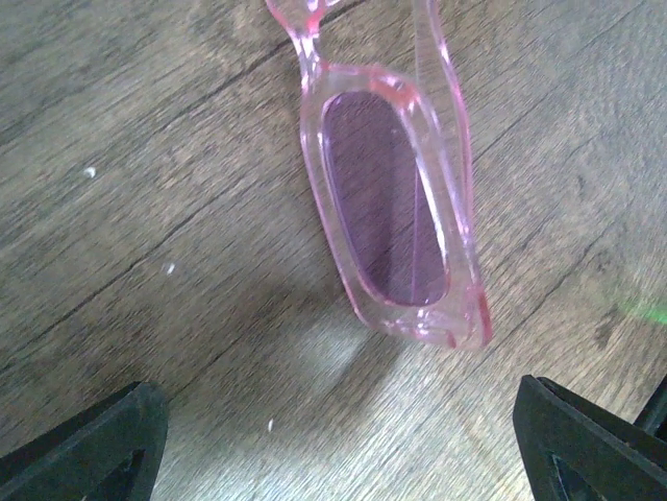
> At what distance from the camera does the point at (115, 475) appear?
The camera is 8.1 cm from the point at (115, 475).
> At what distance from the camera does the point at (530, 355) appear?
The camera is 14.6 cm from the point at (530, 355).
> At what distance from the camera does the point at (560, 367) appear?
The camera is 15.3 cm from the point at (560, 367).
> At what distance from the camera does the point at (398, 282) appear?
The camera is 12.3 cm from the point at (398, 282).
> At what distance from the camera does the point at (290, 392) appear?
The camera is 11.2 cm from the point at (290, 392).
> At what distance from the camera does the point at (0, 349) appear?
The camera is 8.6 cm from the point at (0, 349).
